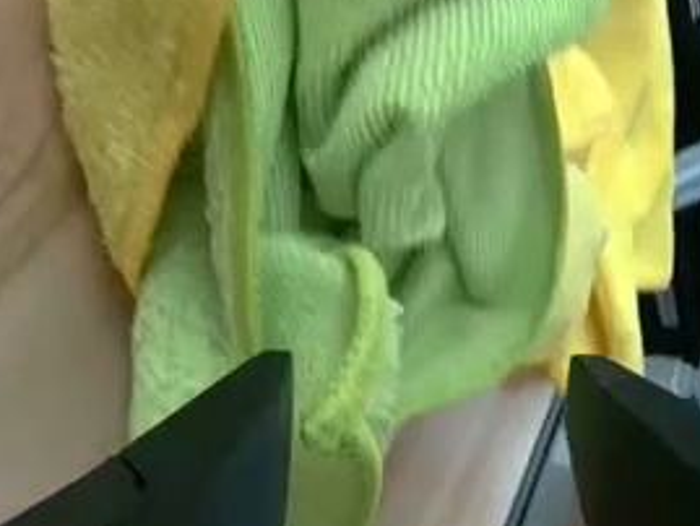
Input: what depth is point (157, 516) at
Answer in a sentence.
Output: Point (157, 516) has a depth from the camera of 0.065 m.
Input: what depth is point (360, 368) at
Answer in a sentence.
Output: Point (360, 368) has a depth from the camera of 0.154 m.
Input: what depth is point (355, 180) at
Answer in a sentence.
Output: Point (355, 180) has a depth from the camera of 0.165 m.
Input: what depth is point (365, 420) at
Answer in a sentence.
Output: Point (365, 420) has a depth from the camera of 0.154 m.
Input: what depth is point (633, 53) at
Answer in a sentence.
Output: Point (633, 53) has a depth from the camera of 0.312 m.
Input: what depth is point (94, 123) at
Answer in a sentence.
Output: Point (94, 123) has a depth from the camera of 0.138 m.
